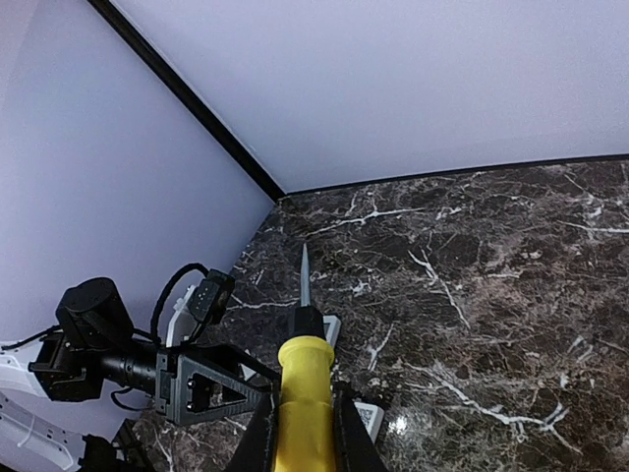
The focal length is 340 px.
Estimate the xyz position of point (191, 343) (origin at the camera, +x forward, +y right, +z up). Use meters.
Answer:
(0.304, -0.111, -0.104)

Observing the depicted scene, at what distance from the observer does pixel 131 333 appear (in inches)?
11.67

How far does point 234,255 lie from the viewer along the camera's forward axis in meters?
0.87

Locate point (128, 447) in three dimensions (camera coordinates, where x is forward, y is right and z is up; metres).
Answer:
(0.554, -0.379, -0.451)

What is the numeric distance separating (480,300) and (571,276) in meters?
0.12

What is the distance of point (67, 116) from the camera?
578 millimetres

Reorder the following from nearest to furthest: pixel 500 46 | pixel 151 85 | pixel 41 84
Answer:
pixel 500 46, pixel 41 84, pixel 151 85

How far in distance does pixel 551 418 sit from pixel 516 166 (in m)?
0.38

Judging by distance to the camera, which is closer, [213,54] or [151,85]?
[213,54]

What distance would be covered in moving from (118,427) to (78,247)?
43.9cm

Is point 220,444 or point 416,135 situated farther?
point 416,135

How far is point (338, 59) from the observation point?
51.0 cm

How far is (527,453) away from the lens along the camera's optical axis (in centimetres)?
22.1

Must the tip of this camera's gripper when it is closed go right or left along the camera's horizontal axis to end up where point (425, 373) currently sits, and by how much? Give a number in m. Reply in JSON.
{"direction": "right", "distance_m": 0.139}

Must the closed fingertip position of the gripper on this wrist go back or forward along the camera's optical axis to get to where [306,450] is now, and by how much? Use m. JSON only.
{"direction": "back", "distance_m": 0.027}

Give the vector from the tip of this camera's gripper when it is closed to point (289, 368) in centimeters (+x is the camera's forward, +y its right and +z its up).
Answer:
(0.5, -0.5, 1.1)

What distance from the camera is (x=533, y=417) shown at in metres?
0.24

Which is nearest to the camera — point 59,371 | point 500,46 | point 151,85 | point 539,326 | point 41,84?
point 59,371

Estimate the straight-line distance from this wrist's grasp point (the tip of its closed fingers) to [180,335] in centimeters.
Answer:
24.3

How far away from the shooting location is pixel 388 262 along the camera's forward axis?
0.51 metres

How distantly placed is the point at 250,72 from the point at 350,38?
24.8 centimetres

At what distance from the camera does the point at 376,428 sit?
0.33 m

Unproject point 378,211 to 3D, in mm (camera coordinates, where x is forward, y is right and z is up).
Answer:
(605, 135, 45)

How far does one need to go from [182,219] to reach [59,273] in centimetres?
32.0

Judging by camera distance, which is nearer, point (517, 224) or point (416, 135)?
point (517, 224)

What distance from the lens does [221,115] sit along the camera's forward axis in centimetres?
79.5

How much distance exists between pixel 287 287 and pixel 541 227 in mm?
440
